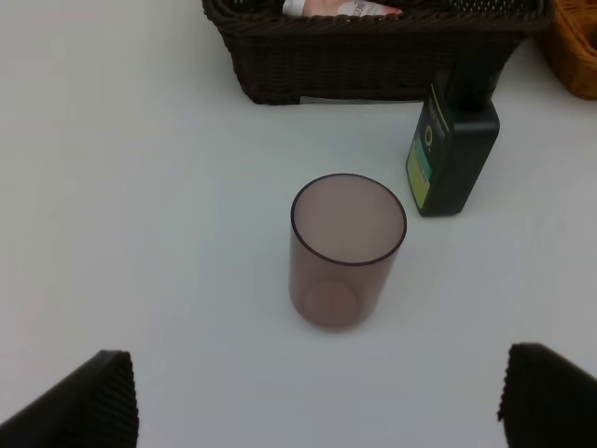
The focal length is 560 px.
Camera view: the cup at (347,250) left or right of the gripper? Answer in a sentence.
To line up with the cup at (347,250), the gripper must shift right.
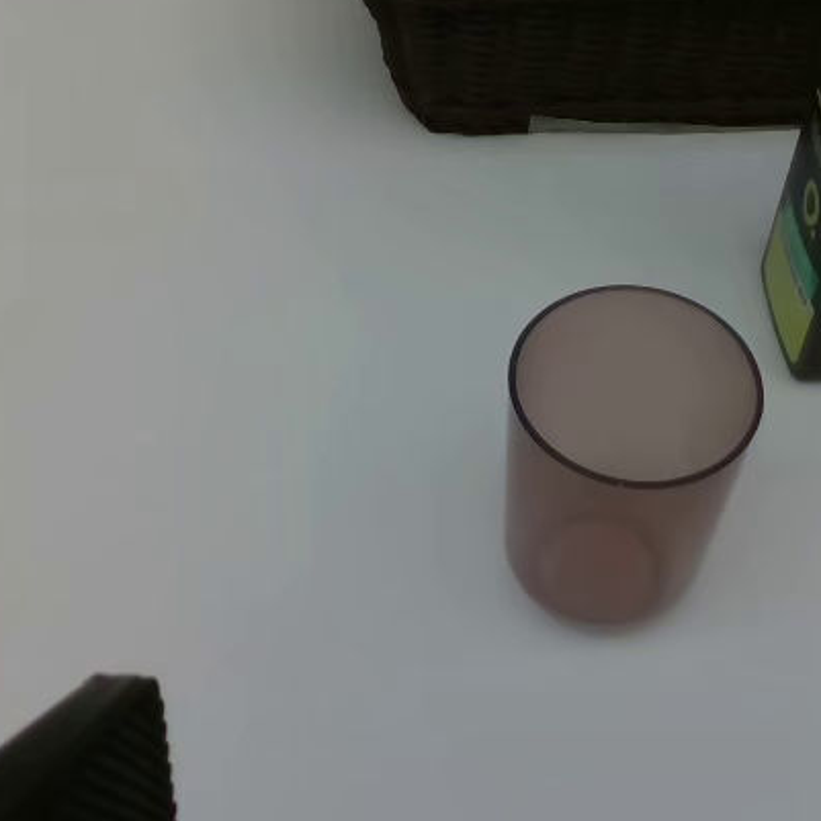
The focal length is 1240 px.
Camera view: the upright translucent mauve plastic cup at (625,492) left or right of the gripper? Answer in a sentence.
To line up with the upright translucent mauve plastic cup at (625,492), the gripper must shift right.
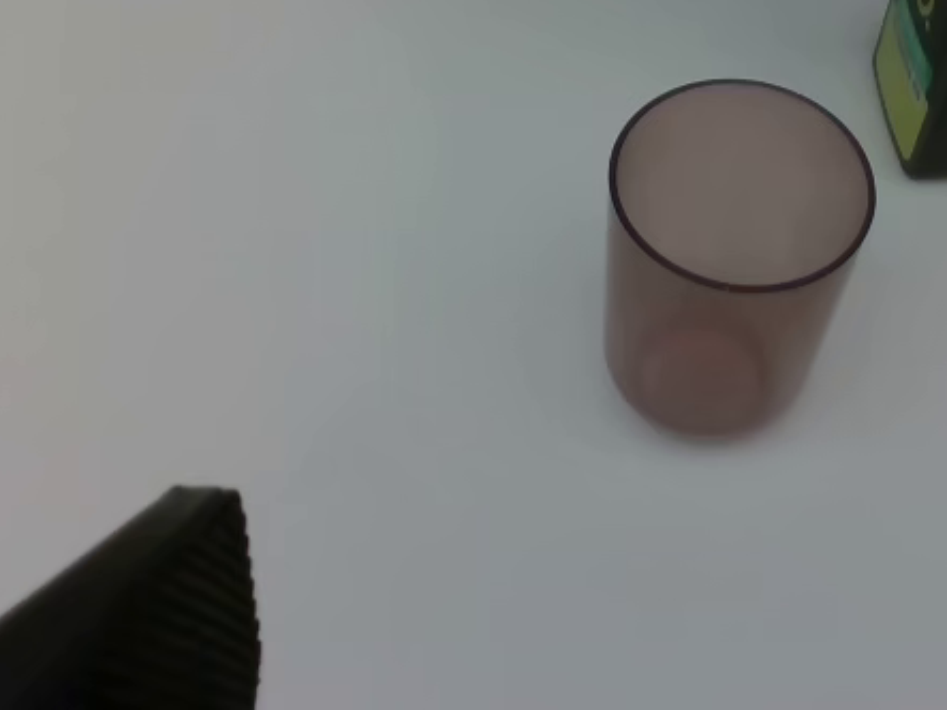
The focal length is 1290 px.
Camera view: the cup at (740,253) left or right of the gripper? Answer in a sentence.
To line up with the cup at (740,253), the gripper must shift right.
